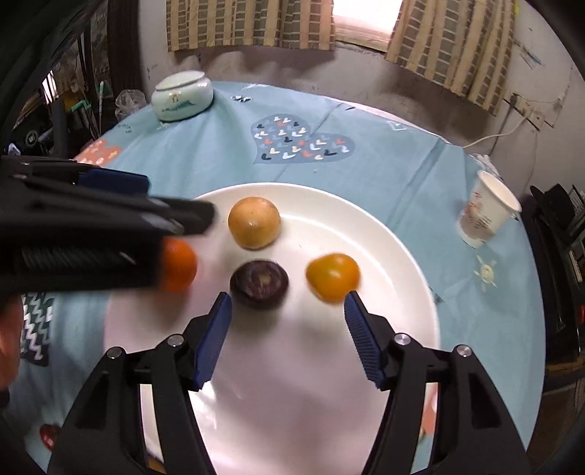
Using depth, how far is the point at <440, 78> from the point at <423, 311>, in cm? approx 76.4 cm
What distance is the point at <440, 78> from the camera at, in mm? Roughly 462 mm.
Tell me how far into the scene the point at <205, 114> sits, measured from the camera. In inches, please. It's roughly 14.9 in from the lens.
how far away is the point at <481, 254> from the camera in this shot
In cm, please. Roughly 21.1 cm from the viewpoint.
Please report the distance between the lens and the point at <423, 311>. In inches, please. Approximately 5.9 in.
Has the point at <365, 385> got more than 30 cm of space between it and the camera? nope
